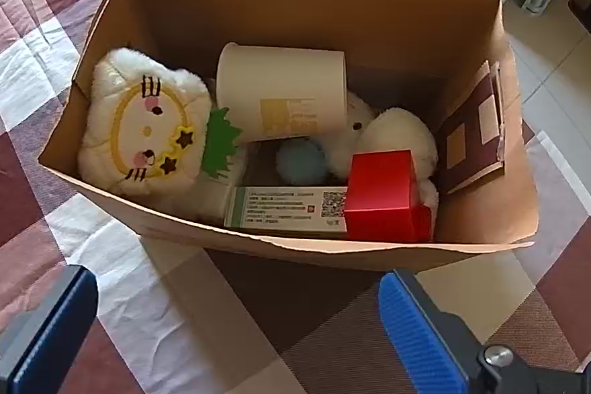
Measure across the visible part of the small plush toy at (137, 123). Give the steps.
Actual size ≈ 6.0 cm
Endpoints: (88, 115), (205, 136)
Size in pixels = √((205 - 88)² + (136 - 115)²) = 119 px
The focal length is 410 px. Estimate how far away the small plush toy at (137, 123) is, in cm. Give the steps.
Depth = focal length × actual size / size in pixels = 410 × 6.0 / 119 = 20.7 cm
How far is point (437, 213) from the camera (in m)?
0.25
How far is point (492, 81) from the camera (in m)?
0.19
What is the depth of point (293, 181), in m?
0.31
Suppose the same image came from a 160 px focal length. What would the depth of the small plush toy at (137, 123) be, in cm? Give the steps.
Depth = focal length × actual size / size in pixels = 160 × 6.0 / 119 = 8.1 cm
